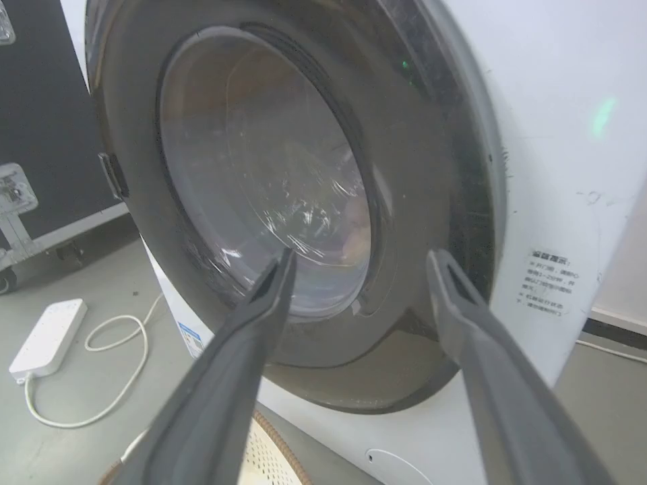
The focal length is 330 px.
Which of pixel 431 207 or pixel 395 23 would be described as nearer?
pixel 395 23

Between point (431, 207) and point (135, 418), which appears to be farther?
point (135, 418)

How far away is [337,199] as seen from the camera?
32.3 centimetres

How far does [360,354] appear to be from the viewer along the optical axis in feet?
0.963

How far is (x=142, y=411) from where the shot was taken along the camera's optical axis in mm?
677

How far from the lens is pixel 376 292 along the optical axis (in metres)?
0.256

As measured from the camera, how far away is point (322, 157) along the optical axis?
0.313 metres

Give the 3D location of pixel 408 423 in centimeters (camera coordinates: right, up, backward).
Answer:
(9.9, -21.1, -37.7)

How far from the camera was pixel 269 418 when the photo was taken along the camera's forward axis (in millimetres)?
619

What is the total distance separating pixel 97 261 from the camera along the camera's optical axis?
119.0 centimetres

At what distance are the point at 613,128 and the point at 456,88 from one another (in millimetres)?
83

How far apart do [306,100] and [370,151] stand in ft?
0.376

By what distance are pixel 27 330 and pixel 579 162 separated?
4.006ft

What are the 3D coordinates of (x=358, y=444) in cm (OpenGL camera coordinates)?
(5.2, -29.7, -47.9)

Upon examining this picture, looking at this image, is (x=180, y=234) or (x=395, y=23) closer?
(x=395, y=23)

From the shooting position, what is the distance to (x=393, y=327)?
25.2 cm

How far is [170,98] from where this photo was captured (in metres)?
0.368

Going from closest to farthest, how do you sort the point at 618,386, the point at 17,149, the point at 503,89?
the point at 503,89, the point at 618,386, the point at 17,149

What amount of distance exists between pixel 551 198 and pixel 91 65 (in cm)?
46.2

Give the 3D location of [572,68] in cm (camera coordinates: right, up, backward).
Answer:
(12.5, 8.8, -15.1)

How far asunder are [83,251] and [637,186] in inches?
57.80

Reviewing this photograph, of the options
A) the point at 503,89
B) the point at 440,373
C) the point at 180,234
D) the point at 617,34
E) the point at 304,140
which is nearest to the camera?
the point at 617,34

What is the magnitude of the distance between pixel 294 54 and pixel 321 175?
0.386 feet
